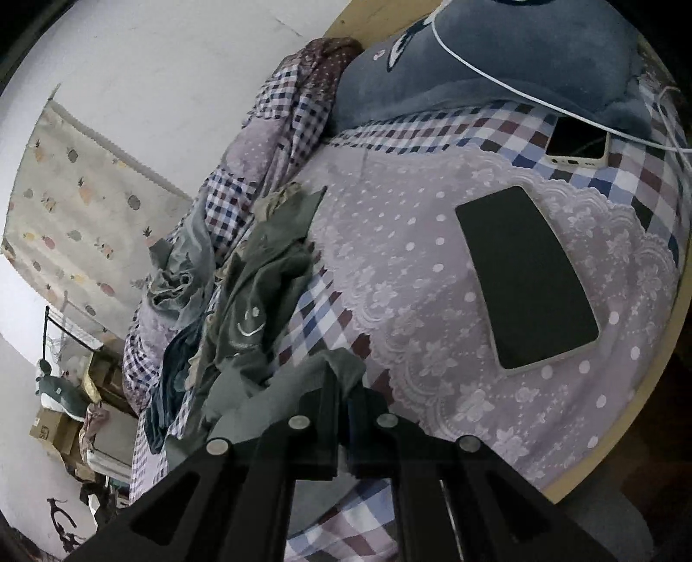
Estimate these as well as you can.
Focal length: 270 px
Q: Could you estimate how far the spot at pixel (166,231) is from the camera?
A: 47.0 in
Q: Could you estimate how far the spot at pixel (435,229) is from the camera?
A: 9.6 in
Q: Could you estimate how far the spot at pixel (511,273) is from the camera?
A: 6.5 in
